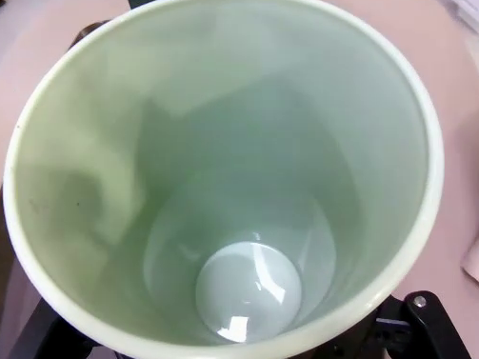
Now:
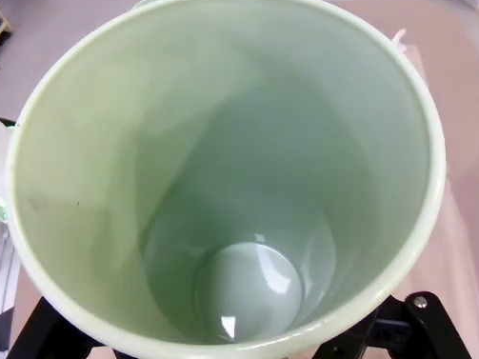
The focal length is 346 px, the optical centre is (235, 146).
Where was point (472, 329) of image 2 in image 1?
out of view
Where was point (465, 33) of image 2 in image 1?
[455, 34]
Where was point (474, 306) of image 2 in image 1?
out of view
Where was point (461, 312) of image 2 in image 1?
out of view
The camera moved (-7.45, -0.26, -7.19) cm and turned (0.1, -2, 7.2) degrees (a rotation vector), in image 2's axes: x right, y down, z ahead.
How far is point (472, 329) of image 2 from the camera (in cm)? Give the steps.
Match in image 1: out of view, so can't triangulate
Depth by eye ≈ 21.2 cm
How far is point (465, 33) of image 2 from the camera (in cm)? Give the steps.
Match in image 1: (455, 34)
Lens distortion: too large to triangulate
Depth by eye ≈ 39.8 cm
